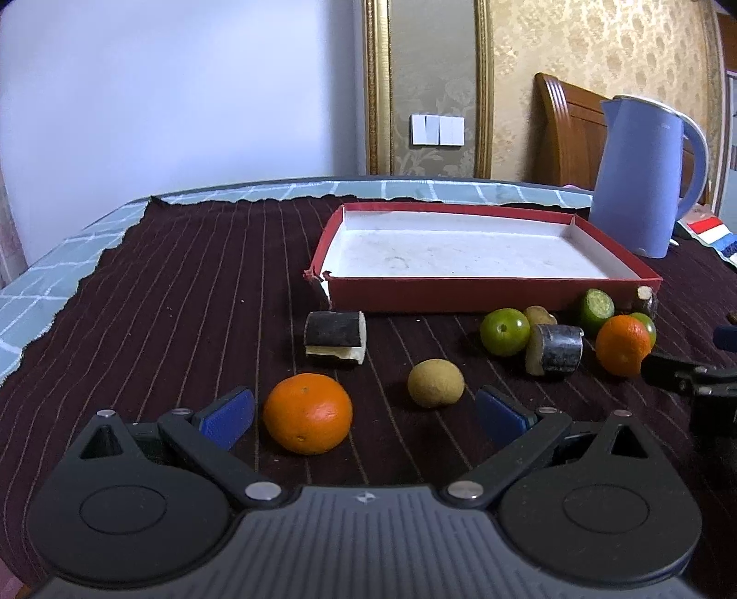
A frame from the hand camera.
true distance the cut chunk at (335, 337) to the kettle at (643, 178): 47 centimeters.
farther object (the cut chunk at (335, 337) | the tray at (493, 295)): The tray.
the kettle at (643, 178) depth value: 34 centimeters.
